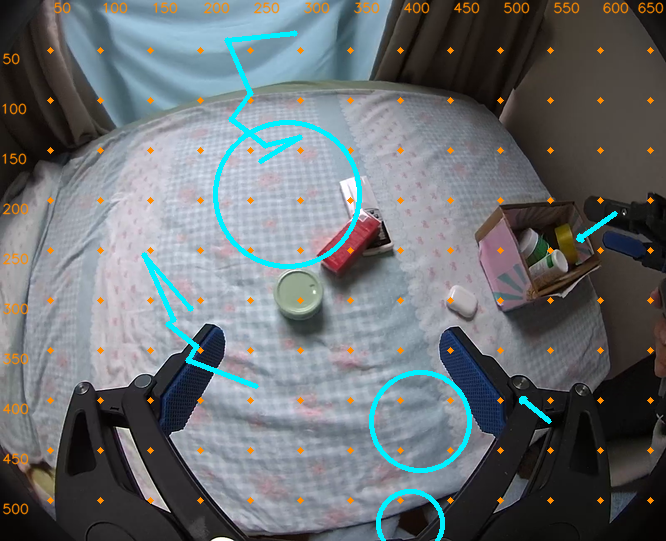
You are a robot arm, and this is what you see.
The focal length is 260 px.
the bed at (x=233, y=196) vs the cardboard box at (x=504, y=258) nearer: the cardboard box
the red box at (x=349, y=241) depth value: 386 mm
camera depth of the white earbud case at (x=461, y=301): 389 mm
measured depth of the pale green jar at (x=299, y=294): 350 mm
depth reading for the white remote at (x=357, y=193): 462 mm
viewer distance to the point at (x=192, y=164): 488 mm
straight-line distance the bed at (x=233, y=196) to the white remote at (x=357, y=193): 235 mm
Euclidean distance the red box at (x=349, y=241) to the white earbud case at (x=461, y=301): 216 mm
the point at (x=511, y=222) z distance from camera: 422 mm
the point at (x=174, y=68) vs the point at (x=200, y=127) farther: the point at (x=174, y=68)
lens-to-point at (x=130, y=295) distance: 353 mm
